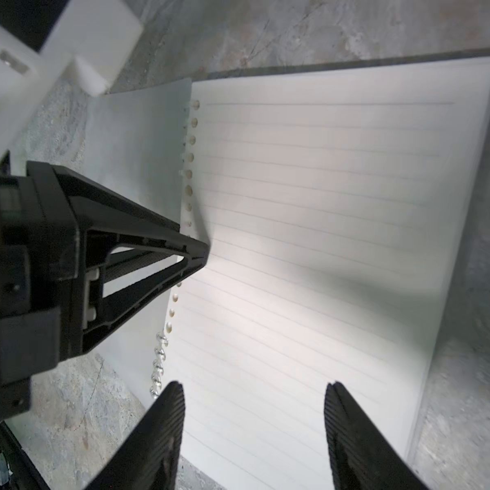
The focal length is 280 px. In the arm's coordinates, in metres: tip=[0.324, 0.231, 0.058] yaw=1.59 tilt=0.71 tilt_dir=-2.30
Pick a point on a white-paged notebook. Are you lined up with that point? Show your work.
White-paged notebook: at (331, 162)
Spot straight below the gripper: (309, 347)
Gap right in the picture: about 0.012 m
Gap up in the picture: about 0.087 m
Picture right, in the arm's axes = (cos(yaw), sin(yaw)) = (cos(1.59), sin(1.59)) = (-0.019, 1.000)
Picture up, in the arm's axes = (-sin(yaw), cos(yaw)) = (-1.000, -0.019)
Move = gap right * picture right + gap up * picture up = 0.012 * (-0.019, 1.000) + 0.087 * (-1.000, -0.019) = (-0.087, 0.010) m
New position = tip + move = (0.324, 0.231) + (-0.087, 0.010) = (0.237, 0.241) m
Length of the move = sqrt((-0.087)^2 + 0.010^2) = 0.088 m
Lined up (within 0.02 m)? 0.088 >= 0.02, so no
